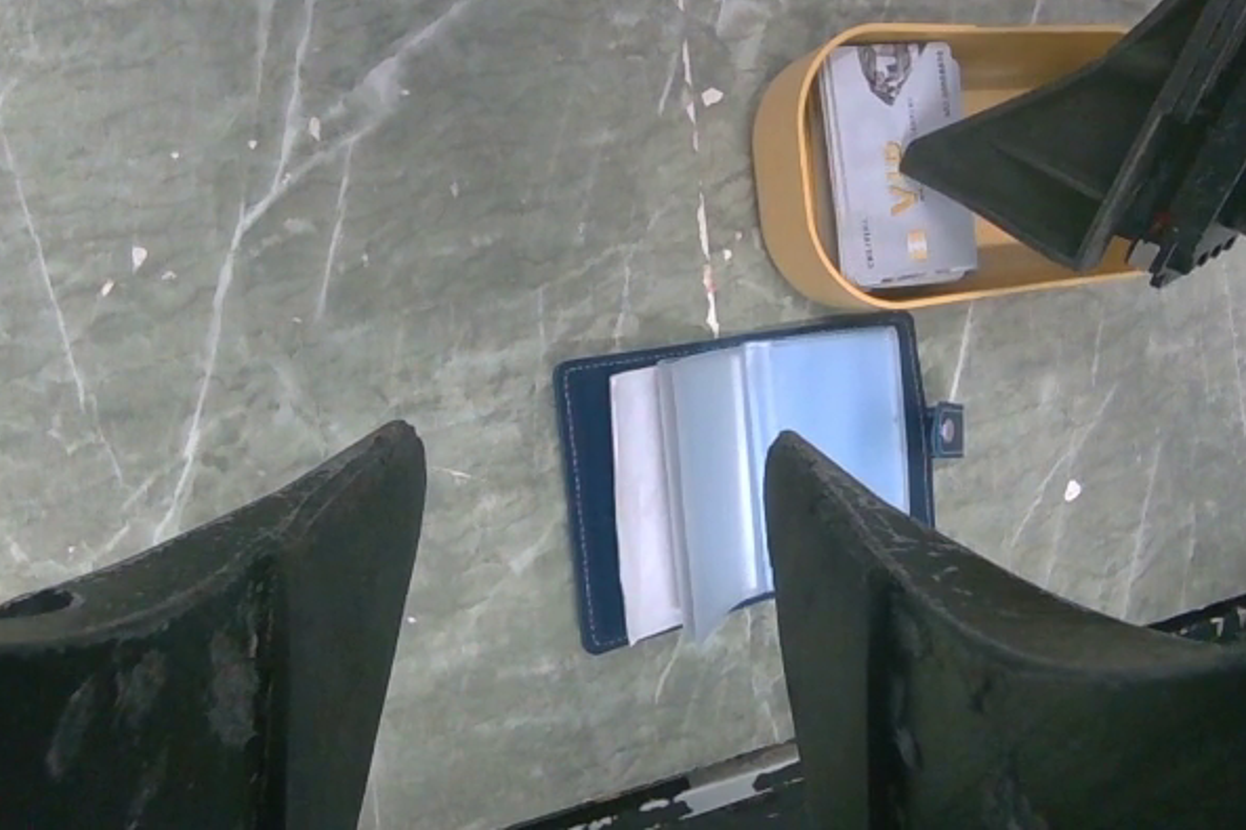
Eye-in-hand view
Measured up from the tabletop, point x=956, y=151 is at 5.9 centimeters.
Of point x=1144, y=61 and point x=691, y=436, point x=691, y=436 is lower.
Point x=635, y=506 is 2.6 centimeters above the tabletop.
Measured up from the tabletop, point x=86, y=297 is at 0.0 centimeters.
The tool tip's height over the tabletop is 17.2 centimeters.
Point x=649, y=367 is 1.6 centimeters above the tabletop.
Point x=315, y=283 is 0.0 centimeters above the tabletop.
